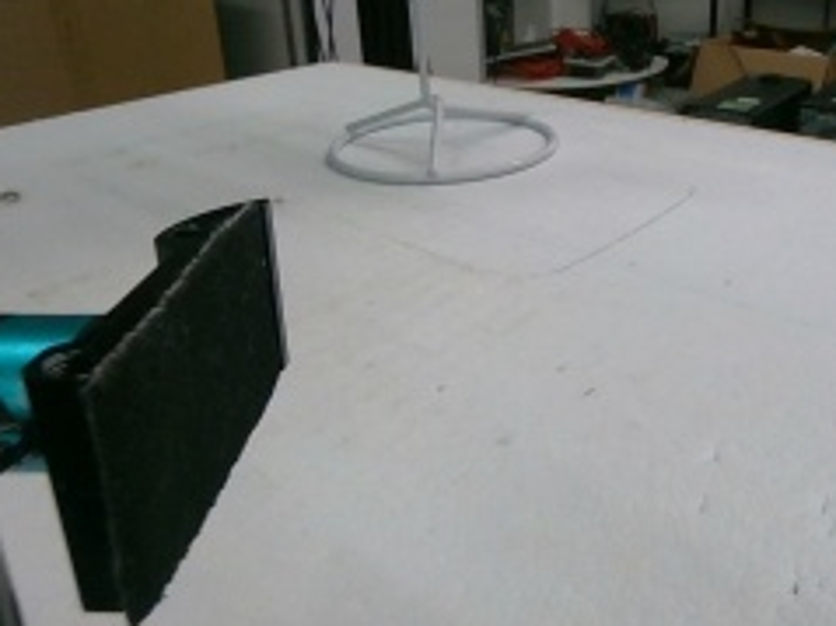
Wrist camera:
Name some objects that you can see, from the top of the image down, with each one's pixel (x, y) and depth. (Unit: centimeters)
1. black storage case: [764, 99]; 171.1 cm
2. white wire stand: [431, 110]; 45.7 cm

